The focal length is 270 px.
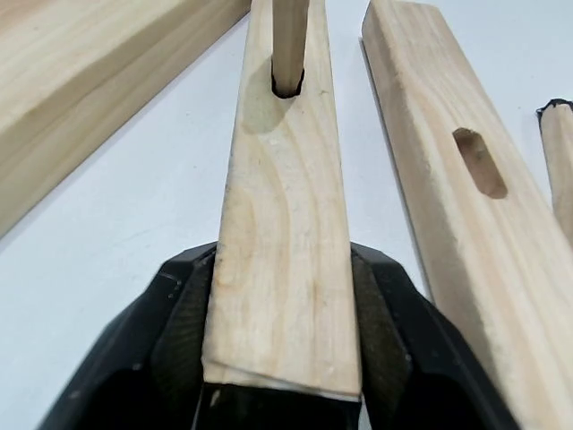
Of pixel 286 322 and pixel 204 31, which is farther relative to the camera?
pixel 204 31

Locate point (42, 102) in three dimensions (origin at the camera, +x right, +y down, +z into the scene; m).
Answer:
(-0.081, -0.043, 0.090)

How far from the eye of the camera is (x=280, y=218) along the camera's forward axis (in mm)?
83

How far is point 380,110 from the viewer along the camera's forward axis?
0.14m

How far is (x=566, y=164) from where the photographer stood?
4.46 inches

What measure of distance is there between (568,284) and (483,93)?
0.280ft

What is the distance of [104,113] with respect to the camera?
0.11 meters

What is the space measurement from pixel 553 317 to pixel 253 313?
8.1cm

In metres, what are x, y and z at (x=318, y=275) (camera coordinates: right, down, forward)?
(0.009, 0.012, 0.075)

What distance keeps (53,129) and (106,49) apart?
0.04 meters

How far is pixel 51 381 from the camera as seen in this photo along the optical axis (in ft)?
0.24

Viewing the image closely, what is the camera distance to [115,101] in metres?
0.12

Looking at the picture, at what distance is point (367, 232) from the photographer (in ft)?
0.33

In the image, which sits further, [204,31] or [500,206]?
[204,31]

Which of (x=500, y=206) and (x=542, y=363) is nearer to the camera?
(x=542, y=363)

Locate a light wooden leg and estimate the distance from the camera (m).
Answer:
(282, 206), 0.085 m

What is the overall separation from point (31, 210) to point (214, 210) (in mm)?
67

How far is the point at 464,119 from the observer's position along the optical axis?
108 millimetres
